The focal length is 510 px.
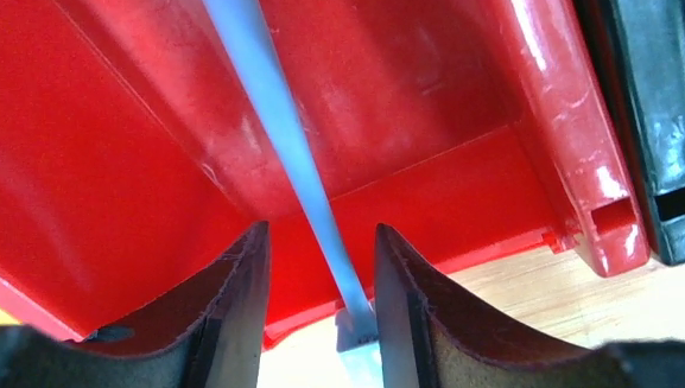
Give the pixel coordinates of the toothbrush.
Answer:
(254, 61)

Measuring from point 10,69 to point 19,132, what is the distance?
0.016 m

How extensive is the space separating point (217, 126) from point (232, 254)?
6.5 cm

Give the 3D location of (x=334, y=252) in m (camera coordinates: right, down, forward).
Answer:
(-0.002, 0.015, 0.135)

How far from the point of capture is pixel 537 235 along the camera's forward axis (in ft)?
0.466

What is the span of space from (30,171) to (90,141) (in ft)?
0.071

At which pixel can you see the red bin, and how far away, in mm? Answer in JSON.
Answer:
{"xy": [29, 84], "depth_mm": 120}

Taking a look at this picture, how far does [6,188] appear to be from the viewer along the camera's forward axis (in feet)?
0.348

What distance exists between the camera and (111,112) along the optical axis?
0.143 m

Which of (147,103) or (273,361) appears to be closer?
(147,103)

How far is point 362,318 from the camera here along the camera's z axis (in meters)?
0.142

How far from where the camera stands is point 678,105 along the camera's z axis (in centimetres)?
7.3

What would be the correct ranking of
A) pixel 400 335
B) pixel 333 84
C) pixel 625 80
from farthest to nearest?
1. pixel 333 84
2. pixel 400 335
3. pixel 625 80

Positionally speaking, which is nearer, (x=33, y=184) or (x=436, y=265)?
(x=33, y=184)

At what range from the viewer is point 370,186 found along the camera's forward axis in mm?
180

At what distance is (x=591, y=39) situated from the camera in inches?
2.77

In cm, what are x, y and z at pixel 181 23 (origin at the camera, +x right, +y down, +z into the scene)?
(-4.6, -4.9, 14.4)

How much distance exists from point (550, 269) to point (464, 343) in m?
0.162

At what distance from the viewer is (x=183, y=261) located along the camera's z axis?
15.0cm
